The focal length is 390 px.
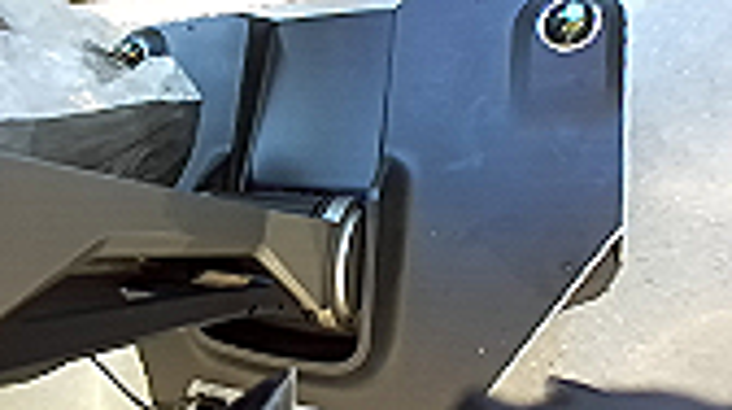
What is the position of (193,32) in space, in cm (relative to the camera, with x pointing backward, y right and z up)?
(-52.2, -22.7, 22.9)

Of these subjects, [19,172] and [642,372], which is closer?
[19,172]

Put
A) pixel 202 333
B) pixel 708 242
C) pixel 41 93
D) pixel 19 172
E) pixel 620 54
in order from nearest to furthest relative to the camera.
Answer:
pixel 19 172
pixel 41 93
pixel 620 54
pixel 202 333
pixel 708 242

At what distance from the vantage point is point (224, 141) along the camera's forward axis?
499mm

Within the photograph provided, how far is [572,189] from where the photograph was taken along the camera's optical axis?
37.0 cm

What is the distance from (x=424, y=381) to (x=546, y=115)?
28.4 centimetres

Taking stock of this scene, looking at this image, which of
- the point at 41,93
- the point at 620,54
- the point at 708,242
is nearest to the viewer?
the point at 41,93

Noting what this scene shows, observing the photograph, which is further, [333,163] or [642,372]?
[642,372]

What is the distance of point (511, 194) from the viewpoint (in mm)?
382

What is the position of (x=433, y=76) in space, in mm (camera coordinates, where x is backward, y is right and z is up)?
(-419, 73, 137)

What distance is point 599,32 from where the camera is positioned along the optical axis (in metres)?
0.374

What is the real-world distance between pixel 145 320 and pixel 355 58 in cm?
37.6

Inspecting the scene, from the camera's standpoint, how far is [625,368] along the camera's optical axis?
0.597 metres

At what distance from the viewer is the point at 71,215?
0.159m

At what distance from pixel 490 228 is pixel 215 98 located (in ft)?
1.235

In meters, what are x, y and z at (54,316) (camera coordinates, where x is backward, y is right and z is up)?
(-0.159, -0.126, -0.045)

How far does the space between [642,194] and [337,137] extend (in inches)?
18.67

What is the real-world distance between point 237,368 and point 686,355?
2.059ft

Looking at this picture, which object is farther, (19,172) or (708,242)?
(708,242)

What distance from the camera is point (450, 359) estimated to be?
373 mm

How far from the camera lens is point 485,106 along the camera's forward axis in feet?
1.314

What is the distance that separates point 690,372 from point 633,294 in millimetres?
130

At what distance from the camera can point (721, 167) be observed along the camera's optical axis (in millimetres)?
560
